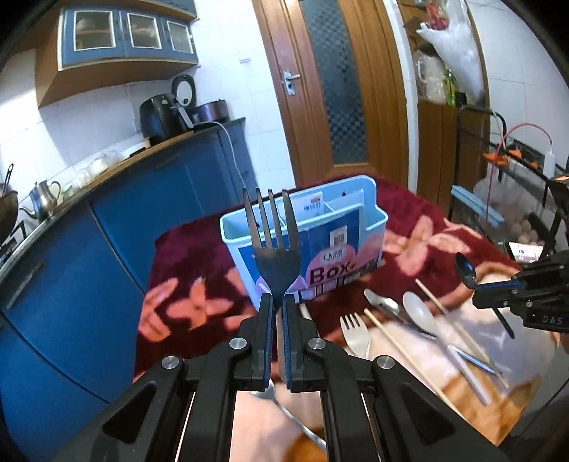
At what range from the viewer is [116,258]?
19.92 inches

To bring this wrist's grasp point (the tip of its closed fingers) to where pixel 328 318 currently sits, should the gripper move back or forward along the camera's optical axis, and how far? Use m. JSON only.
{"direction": "forward", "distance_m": 0.105}

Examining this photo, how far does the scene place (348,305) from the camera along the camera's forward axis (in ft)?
0.801

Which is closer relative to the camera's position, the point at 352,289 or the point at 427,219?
the point at 352,289

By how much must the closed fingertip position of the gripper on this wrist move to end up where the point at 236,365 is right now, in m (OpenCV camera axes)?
(-0.016, 0.011, -0.059)

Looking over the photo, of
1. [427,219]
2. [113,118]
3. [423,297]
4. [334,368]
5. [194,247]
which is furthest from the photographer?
[113,118]

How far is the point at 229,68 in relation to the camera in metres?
1.138

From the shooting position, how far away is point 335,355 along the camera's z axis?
0.235ft

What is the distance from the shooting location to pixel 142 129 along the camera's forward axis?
3.010 feet

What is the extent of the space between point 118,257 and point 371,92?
1591 mm

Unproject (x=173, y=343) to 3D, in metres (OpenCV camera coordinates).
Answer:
(-0.139, 0.131, 0.241)

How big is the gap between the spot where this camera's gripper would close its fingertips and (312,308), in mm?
135

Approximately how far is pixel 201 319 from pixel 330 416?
0.279 meters

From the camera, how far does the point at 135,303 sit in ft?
1.833

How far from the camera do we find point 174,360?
6.7 centimetres

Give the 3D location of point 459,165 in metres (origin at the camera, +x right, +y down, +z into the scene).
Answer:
(0.542, -0.235, 0.465)

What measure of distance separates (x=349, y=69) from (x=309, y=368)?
1563 mm

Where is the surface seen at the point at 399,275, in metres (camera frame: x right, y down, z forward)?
(0.159, 0.043, 0.257)

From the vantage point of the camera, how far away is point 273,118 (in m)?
1.338

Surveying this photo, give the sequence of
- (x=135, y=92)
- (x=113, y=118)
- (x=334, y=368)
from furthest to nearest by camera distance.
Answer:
(x=135, y=92) > (x=113, y=118) > (x=334, y=368)

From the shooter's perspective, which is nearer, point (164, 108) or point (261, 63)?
point (164, 108)

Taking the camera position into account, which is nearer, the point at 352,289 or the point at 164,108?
the point at 352,289

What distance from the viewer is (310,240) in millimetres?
206

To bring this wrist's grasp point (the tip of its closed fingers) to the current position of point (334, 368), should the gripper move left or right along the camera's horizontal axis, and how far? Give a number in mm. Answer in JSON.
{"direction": "right", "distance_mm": 19}

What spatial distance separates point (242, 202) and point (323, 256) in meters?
1.220

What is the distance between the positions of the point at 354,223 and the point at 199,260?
0.282 metres

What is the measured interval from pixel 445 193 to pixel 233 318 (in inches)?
46.42
